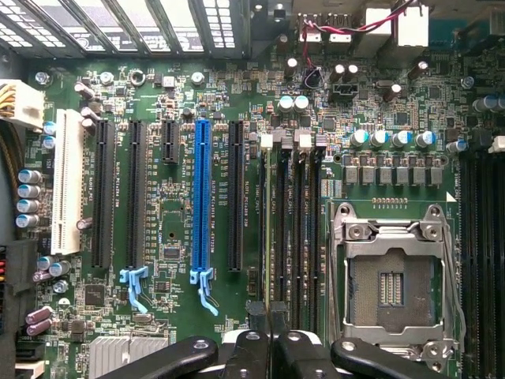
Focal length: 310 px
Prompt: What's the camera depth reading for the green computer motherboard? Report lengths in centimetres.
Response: 18.8 cm

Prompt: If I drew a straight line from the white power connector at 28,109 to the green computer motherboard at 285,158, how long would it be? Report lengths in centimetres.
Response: 15.7 cm

